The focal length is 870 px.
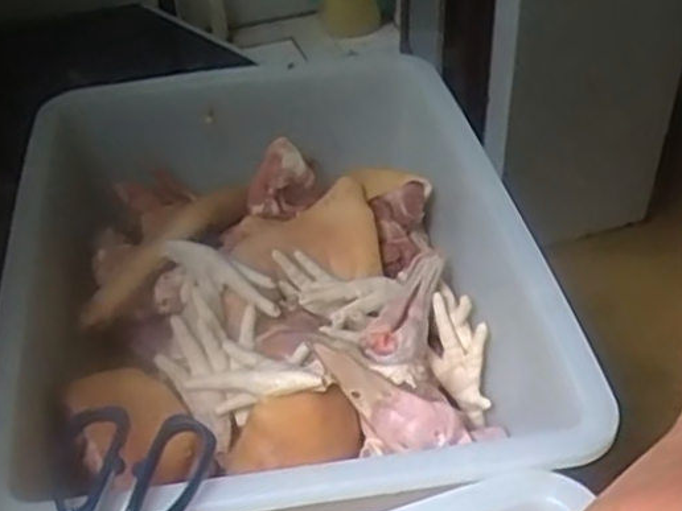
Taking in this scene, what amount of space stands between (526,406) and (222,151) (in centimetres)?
42.5

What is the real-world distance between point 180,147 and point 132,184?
0.07 m

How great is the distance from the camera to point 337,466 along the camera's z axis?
0.50m

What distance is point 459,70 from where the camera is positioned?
4.919ft

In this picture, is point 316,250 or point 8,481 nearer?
point 8,481

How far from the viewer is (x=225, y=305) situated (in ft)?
2.29

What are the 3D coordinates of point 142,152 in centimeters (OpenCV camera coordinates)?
(-20.0, -10.4, 87.1)

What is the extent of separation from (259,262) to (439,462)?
0.903ft

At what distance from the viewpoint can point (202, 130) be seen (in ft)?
2.93

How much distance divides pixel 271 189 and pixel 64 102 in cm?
21.2

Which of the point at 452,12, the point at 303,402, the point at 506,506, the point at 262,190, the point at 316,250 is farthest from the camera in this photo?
the point at 452,12

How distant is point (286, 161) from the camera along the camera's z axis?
854 millimetres

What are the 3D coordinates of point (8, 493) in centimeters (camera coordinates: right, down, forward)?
(-18.3, 13.1, 48.2)

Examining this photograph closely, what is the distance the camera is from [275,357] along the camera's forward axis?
64.2 centimetres

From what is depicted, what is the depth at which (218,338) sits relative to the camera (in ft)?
2.15

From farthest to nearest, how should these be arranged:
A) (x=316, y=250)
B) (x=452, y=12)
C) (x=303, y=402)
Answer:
1. (x=452, y=12)
2. (x=316, y=250)
3. (x=303, y=402)

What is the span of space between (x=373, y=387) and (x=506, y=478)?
145mm

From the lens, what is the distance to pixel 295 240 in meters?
0.75

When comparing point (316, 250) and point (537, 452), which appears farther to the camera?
point (316, 250)

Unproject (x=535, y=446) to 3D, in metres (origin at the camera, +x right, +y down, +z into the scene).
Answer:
(0.115, 0.113, 0.512)

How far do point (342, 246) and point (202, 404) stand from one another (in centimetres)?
19.4

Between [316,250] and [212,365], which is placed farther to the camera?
[316,250]

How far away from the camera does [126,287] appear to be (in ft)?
2.32
